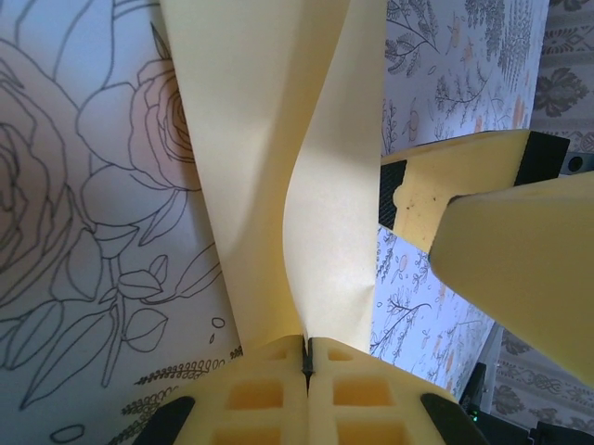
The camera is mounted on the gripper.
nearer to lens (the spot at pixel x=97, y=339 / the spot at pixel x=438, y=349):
the spot at pixel x=97, y=339
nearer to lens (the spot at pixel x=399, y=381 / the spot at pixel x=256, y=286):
the spot at pixel x=399, y=381
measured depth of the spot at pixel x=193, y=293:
0.080 metres
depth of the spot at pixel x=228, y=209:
0.081 metres
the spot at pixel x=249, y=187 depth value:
0.083 metres
